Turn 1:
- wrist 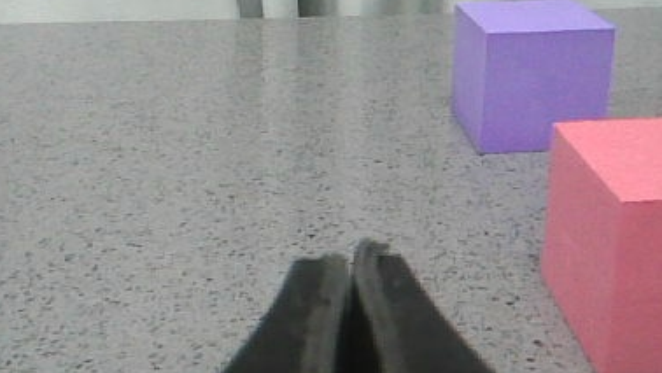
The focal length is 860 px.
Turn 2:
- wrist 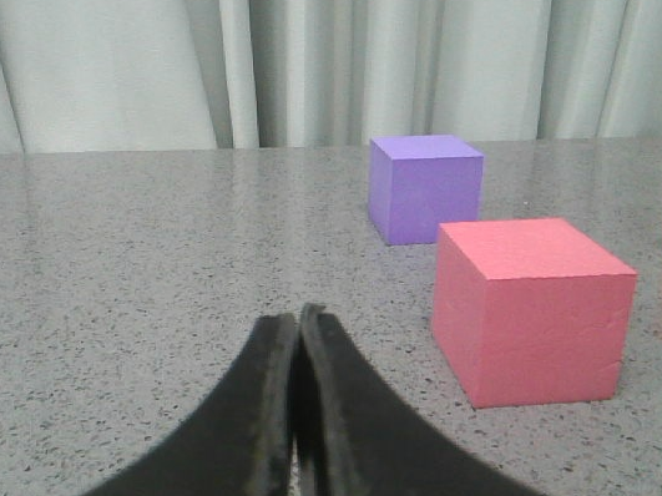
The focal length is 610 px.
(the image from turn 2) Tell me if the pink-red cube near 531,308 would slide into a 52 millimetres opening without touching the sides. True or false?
false
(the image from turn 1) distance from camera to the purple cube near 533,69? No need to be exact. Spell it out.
three hundred ninety-three millimetres
